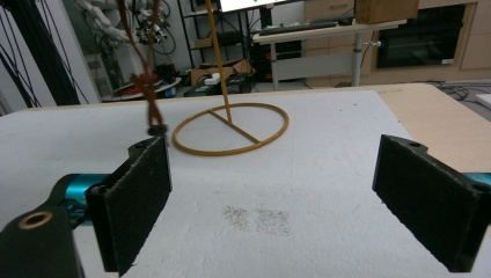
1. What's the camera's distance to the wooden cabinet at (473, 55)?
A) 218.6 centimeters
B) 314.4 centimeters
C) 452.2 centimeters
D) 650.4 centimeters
A) 218.6 centimeters
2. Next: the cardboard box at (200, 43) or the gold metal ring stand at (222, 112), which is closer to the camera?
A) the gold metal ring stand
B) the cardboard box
A) the gold metal ring stand
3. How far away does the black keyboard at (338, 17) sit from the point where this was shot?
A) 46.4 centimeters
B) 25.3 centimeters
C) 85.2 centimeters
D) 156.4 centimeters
D) 156.4 centimeters
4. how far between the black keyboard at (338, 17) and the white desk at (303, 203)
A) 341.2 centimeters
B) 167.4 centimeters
B) 167.4 centimeters
